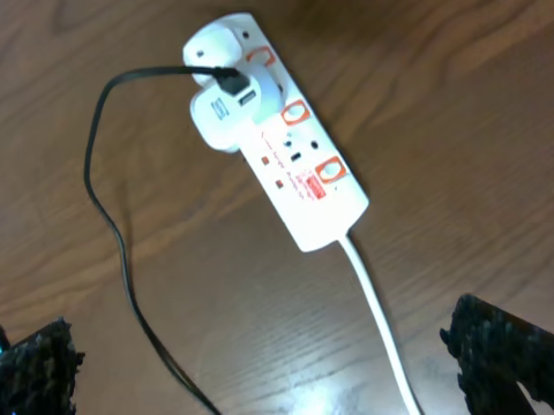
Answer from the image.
How far does point (80, 175) lie from the point of view of this shot in centimeters? Answer in JSON.

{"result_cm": 36.5}

What's the 3D distance point (156, 242) to the white adapter located at (221, 111) in centimeters? Answer in JSON.

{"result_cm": 14.8}

Could you check which is nearer to the camera, point (156, 242) or the white adapter located at (221, 111)? Answer in JSON.

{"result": "white adapter located at (221, 111)"}

21 centimetres — is point (236, 91) closer than that to the camera? Answer in JSON.

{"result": false}

Can you estimate how far point (80, 175) is from point (163, 321) in centimeters? Answer in JSON.

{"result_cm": 16.8}

